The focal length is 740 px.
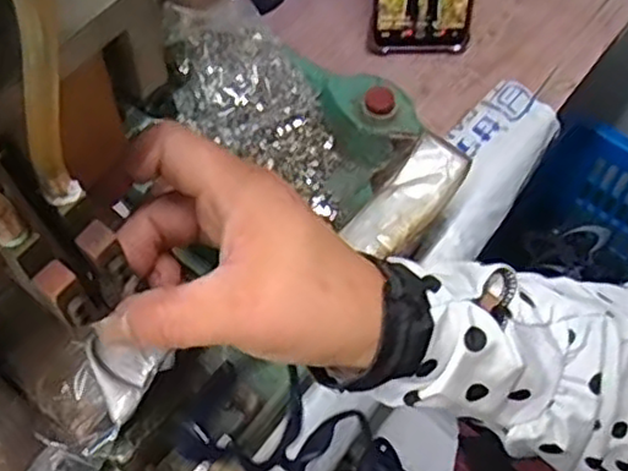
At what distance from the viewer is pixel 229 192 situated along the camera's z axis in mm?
255

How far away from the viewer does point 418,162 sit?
0.470m

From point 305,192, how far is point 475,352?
21.2 cm

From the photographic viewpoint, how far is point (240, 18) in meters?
0.483

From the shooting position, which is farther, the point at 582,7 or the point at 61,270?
the point at 582,7

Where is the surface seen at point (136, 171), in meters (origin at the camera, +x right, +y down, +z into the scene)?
(-0.064, -0.023, 0.260)

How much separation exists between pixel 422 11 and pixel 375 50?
48 mm

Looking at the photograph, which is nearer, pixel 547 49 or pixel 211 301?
pixel 211 301

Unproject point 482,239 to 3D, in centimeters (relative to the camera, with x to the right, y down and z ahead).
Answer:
(11.9, 0.2, 53.9)

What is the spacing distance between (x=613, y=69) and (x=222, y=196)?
3.494ft

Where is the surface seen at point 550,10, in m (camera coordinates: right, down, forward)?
(0.197, -0.190, 0.630)

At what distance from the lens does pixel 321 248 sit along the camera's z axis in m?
0.260

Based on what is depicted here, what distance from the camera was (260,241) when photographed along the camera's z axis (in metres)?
0.251

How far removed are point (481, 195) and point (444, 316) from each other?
0.926ft

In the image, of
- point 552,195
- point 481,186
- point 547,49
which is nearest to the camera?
point 481,186

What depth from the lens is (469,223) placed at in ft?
1.756

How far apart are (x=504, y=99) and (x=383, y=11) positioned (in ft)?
0.382

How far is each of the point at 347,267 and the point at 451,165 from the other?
0.726ft

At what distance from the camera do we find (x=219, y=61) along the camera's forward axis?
48.0 cm

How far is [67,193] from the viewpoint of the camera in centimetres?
21.2

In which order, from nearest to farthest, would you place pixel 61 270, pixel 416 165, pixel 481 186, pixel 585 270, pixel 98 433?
pixel 61 270 < pixel 98 433 < pixel 416 165 < pixel 481 186 < pixel 585 270

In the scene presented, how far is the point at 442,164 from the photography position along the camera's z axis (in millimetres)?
467
